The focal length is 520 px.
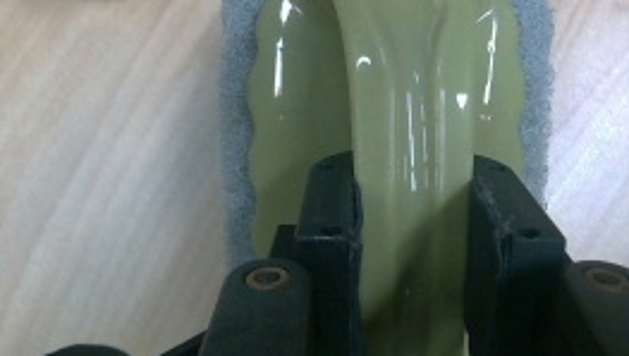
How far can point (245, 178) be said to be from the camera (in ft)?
0.440

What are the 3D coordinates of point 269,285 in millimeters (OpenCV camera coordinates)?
(-6, 15, 73)

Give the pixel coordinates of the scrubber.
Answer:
(391, 111)

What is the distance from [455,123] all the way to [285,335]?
0.050 m

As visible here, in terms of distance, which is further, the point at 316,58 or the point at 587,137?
the point at 587,137

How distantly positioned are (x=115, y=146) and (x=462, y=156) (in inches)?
5.01

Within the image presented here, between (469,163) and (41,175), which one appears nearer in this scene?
(469,163)

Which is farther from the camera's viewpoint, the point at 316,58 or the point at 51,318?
the point at 51,318

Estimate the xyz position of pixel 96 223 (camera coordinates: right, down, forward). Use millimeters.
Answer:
(-72, 15, 179)

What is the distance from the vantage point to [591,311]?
0.063 meters

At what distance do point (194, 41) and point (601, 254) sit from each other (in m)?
0.154

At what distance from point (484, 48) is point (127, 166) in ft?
0.403

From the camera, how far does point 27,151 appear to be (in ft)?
0.597

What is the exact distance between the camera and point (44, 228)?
0.180 meters

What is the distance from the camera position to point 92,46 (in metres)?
0.182

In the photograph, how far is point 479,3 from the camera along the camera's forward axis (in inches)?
4.19

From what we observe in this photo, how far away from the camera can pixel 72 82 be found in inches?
7.16

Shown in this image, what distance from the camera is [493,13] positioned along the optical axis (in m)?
0.109
